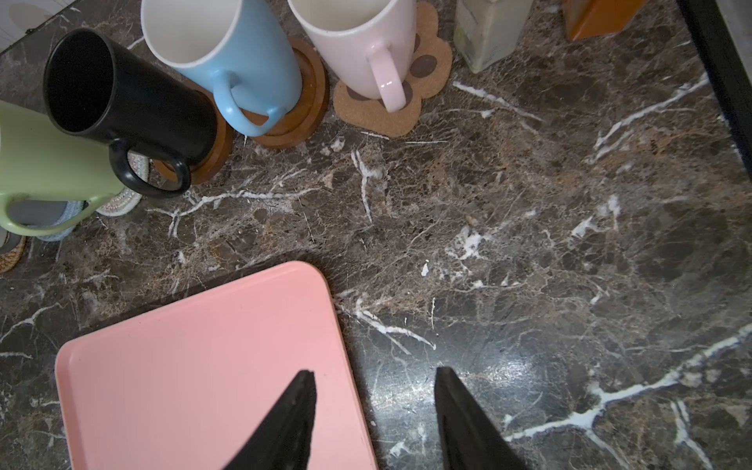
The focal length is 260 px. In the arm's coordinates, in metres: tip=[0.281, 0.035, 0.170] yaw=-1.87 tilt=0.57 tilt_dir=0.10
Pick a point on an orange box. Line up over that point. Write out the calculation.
Orange box: pixel (598, 16)
Spot straight below the gripper: (413, 299)
Error right in the picture ≈ 0.145 m
Error up in the picture ≈ 0.209 m
Picture right, in the arm's axes = (cos(yaw), sin(yaw)) = (cos(-1.87), sin(-1.87)) = (-0.295, -0.956)
Picture up, in the arm's axes = (-sin(yaw), cos(yaw)) = (0.956, -0.295)
Move = error right × picture right + error up × picture up = 0.145 × (-0.295, -0.956) + 0.209 × (0.956, -0.295) = (0.157, -0.200) m
Target = tip + move = (0.281, 0.035) + (0.157, -0.200) = (0.438, -0.165) m
Distance to move = √(0.157² + (-0.200)²) = 0.254 m
Already lined up (within 0.02 m)? 0.254 ≥ 0.02, so no
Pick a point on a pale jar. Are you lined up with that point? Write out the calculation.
Pale jar: pixel (488, 32)
Spot straight below the gripper: (413, 299)
Error right in the picture ≈ 0.062 m
Error up in the picture ≈ 0.193 m
Picture right, in the arm's axes = (cos(yaw), sin(yaw)) = (cos(-1.87), sin(-1.87)) = (-0.295, -0.956)
Picture up, in the arm's axes = (-sin(yaw), cos(yaw)) = (0.956, -0.295)
Move = error right × picture right + error up × picture up = 0.062 × (-0.295, -0.956) + 0.193 × (0.956, -0.295) = (0.166, -0.116) m
Target = tip + move = (0.281, 0.035) + (0.166, -0.116) = (0.447, -0.081) m
Distance to move = √(0.166² + (-0.116)²) = 0.203 m
Lined up (within 0.02 m)? 0.203 ≥ 0.02, so no
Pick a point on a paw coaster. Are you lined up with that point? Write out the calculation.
Paw coaster: pixel (431, 69)
Spot straight below the gripper: (413, 299)
Error right in the picture ≈ 0.021 m
Error up in the picture ≈ 0.202 m
Picture right, in the arm's axes = (cos(yaw), sin(yaw)) = (cos(-1.87), sin(-1.87)) = (-0.295, -0.956)
Picture up, in the arm's axes = (-sin(yaw), cos(yaw)) = (0.956, -0.295)
Move = error right × picture right + error up × picture up = 0.021 × (-0.295, -0.956) + 0.202 × (0.956, -0.295) = (0.187, -0.080) m
Target = tip + move = (0.281, 0.035) + (0.187, -0.080) = (0.468, -0.045) m
Distance to move = √(0.187² + (-0.080)²) = 0.203 m
Lined up (within 0.02 m)? 0.203 ≥ 0.02, so no
